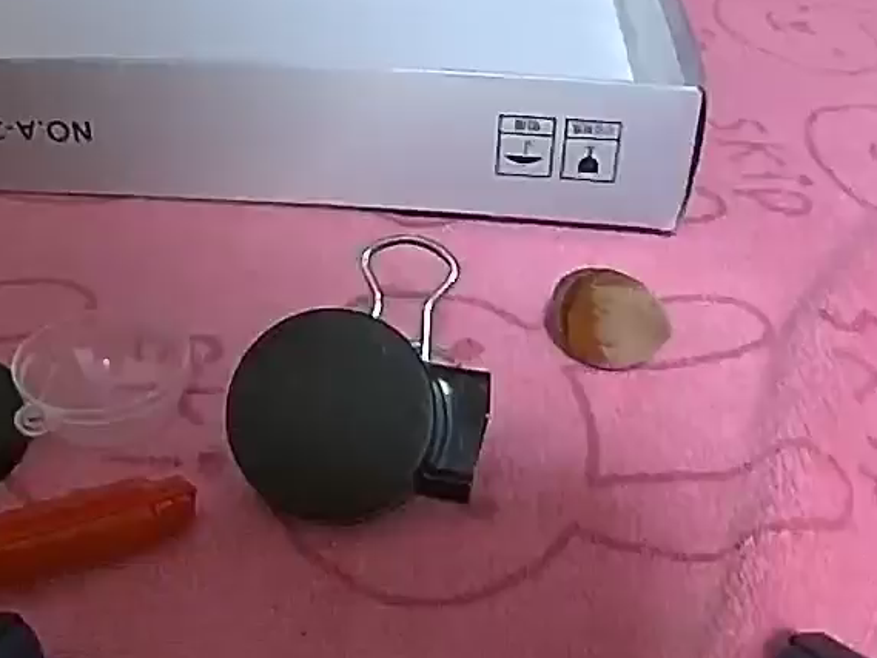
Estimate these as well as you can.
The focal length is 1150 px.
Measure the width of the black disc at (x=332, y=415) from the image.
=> It's about 3.3 cm across.
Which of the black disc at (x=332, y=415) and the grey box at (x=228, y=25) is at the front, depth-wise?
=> Closer: the black disc
